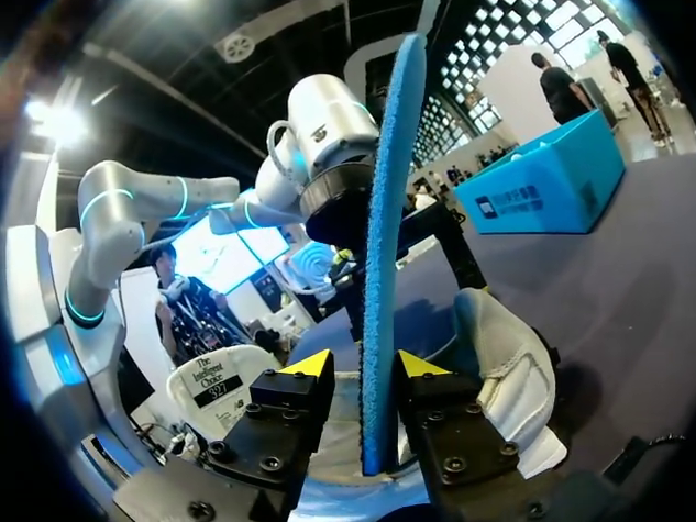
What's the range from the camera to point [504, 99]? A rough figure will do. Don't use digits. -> twelve feet
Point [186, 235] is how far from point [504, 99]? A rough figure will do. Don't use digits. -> twenty-two feet
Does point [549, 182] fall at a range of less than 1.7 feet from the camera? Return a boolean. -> true
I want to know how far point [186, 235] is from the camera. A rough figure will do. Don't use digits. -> five feet
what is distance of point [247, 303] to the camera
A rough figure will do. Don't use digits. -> fourteen feet
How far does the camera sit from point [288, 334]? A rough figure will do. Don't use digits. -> thirteen feet
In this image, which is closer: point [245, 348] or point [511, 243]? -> point [245, 348]
